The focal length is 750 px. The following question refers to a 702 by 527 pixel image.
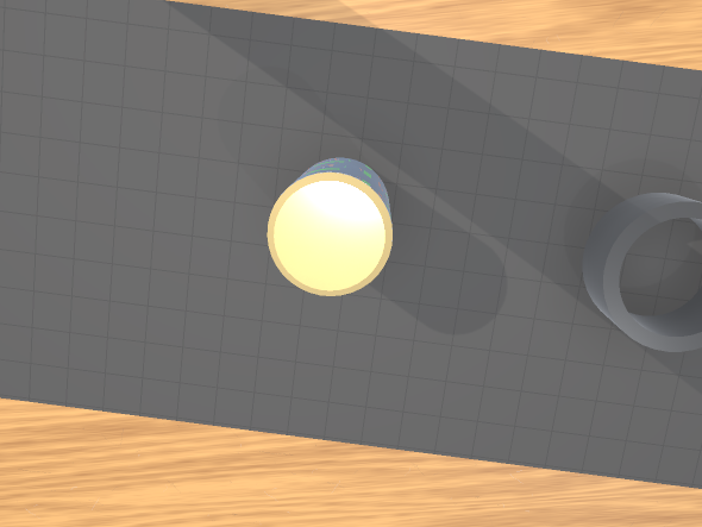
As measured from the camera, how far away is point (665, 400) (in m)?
0.528

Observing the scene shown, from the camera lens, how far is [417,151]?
499mm

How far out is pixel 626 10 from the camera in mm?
477

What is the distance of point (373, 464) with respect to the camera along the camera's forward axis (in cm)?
54.7

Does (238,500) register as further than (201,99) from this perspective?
Yes

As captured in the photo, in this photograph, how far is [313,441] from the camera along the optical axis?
1.789ft

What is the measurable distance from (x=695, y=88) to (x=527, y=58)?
11.1 cm

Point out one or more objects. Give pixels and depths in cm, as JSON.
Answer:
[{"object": "can", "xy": [332, 227], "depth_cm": 38.7}]

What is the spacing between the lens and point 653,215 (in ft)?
1.490

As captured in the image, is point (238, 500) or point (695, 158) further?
point (238, 500)

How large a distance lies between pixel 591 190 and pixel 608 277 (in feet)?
0.225

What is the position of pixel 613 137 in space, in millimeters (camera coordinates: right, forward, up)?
(174, 492, 83)

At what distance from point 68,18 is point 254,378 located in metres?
0.272

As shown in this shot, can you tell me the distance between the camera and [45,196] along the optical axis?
514 millimetres

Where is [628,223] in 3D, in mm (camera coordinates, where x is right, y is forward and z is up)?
(171, 458, 25)

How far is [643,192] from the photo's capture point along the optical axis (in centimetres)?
49.9

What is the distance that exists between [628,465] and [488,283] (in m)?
0.171
